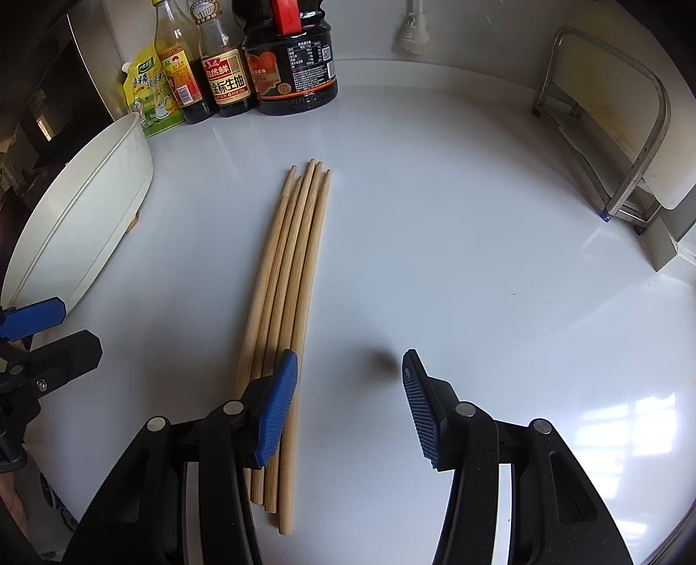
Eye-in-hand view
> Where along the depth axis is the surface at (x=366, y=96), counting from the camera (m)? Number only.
0.263
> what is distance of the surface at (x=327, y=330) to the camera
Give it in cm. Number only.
14.0
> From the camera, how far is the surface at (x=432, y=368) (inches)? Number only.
5.0
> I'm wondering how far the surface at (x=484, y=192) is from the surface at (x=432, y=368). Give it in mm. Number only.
142
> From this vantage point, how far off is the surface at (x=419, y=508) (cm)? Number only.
9.6
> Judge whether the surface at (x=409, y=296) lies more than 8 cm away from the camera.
Yes
